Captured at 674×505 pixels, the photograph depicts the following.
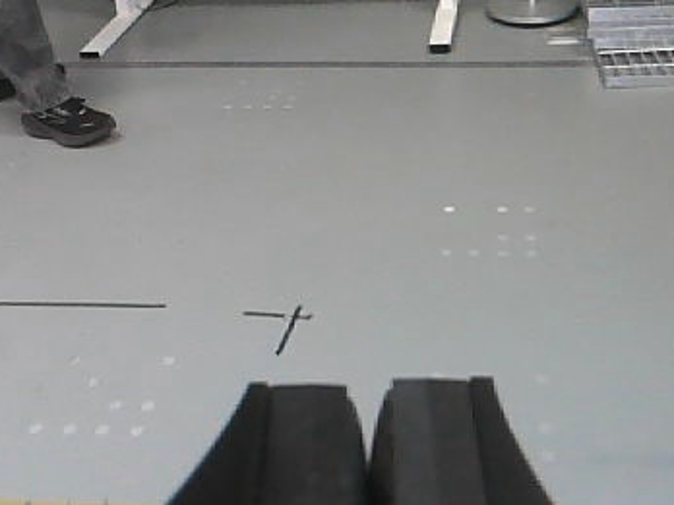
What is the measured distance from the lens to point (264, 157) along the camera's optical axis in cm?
215.1

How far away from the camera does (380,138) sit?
218.7 cm

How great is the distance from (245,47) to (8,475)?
164.2 centimetres

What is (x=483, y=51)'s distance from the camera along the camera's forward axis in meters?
2.568

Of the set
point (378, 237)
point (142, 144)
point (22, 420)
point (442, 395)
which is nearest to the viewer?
point (442, 395)

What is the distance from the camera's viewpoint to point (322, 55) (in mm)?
2652

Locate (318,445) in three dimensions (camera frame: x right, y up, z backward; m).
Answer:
(-0.002, -0.024, -0.119)

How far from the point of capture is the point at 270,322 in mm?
1638

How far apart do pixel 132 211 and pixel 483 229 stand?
725mm

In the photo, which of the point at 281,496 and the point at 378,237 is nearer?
the point at 281,496

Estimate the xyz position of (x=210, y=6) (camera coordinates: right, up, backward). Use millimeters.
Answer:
(-412, 799, -3080)

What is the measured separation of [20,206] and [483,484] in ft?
6.796

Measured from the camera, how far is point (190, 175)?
211.7 cm

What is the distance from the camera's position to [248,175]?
82.44 inches

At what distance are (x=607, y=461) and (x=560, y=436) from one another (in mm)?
74

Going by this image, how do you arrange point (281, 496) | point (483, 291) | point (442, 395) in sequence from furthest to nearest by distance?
point (483, 291) → point (442, 395) → point (281, 496)

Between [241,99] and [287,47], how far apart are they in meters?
0.358

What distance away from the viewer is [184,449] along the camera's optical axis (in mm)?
1401

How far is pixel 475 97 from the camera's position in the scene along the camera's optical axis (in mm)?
2329

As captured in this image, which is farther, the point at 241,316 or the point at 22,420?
the point at 241,316

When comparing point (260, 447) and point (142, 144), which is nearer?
point (260, 447)

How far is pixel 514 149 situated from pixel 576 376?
0.755 m

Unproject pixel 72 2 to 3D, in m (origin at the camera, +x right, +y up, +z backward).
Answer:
(-0.889, 0.842, -3.217)
